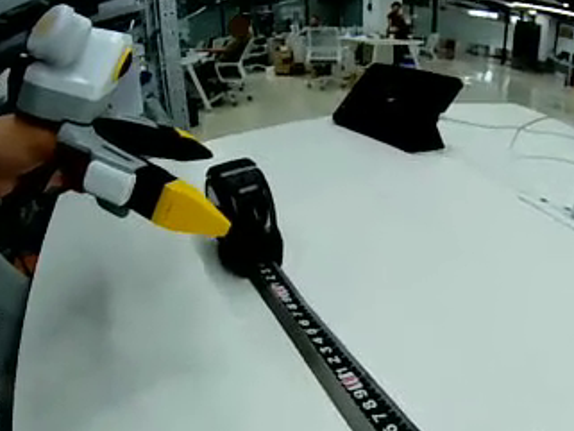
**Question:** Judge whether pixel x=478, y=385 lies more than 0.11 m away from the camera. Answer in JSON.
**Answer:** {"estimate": true}

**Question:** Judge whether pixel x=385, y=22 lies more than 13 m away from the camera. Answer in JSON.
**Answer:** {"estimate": false}

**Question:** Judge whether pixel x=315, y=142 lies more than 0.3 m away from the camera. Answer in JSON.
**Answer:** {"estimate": true}

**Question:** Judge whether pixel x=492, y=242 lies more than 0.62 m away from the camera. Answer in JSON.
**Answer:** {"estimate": false}

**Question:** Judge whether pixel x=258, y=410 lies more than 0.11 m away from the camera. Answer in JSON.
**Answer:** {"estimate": true}

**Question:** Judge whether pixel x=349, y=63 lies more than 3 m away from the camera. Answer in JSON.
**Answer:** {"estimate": true}

